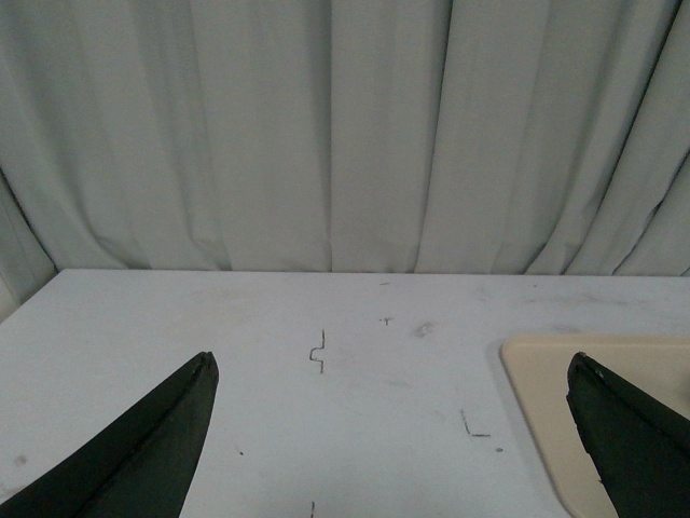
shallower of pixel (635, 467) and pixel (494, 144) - Pixel (635, 467)
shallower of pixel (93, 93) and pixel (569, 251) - Pixel (93, 93)
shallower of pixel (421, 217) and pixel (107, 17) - Pixel (107, 17)
